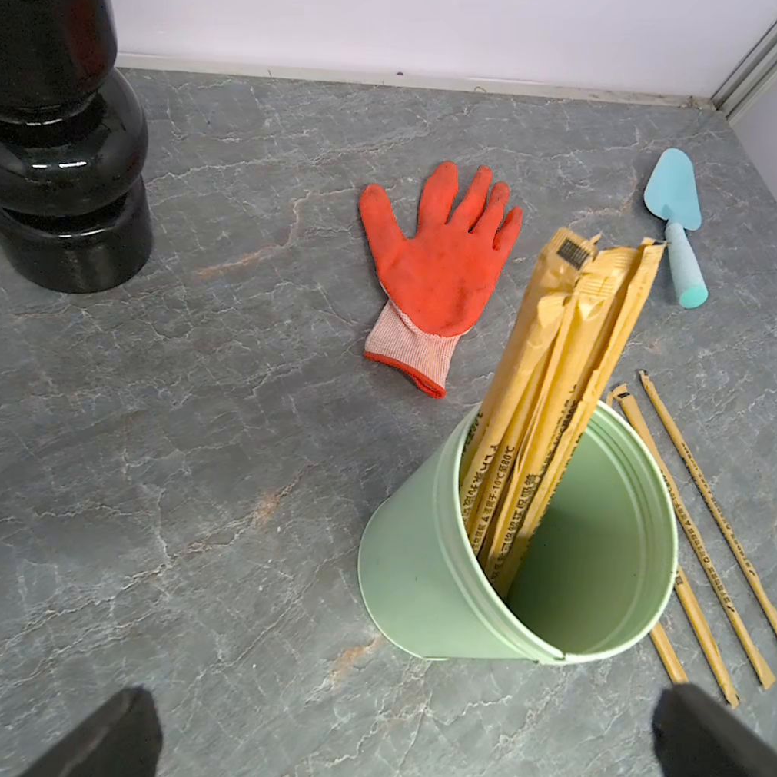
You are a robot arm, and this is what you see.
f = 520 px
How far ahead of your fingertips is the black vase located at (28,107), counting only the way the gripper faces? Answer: Roughly 8.2 inches.
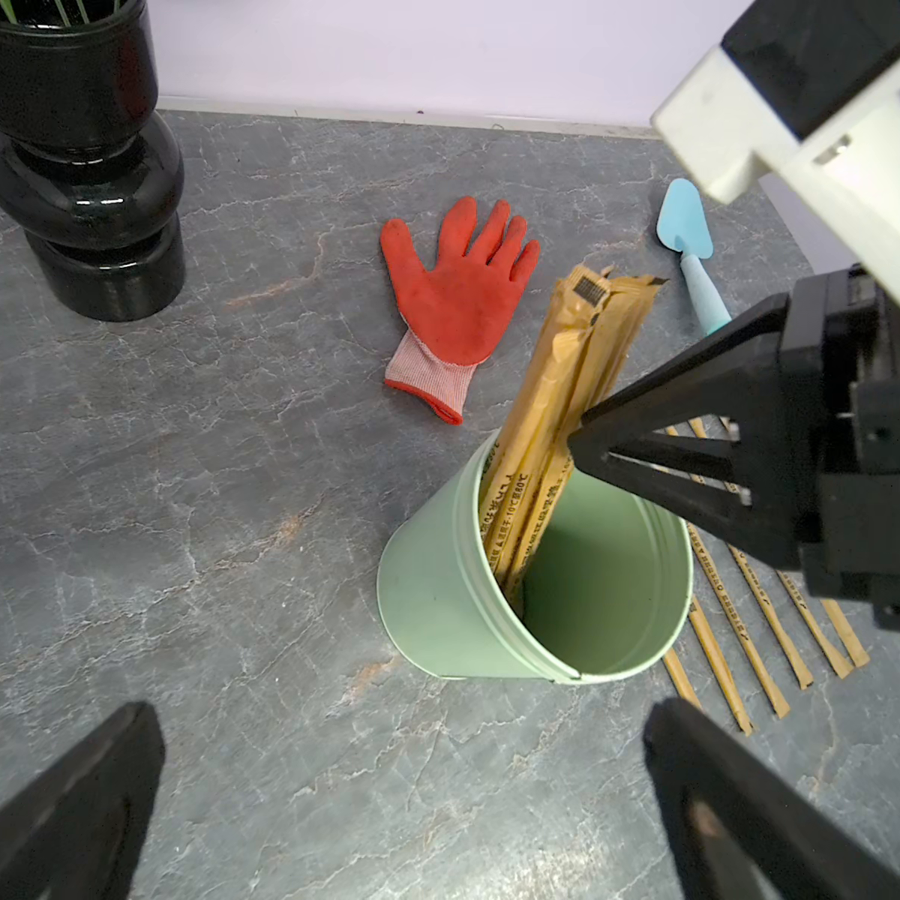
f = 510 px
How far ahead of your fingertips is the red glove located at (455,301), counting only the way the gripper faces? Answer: Roughly 14.6 inches.
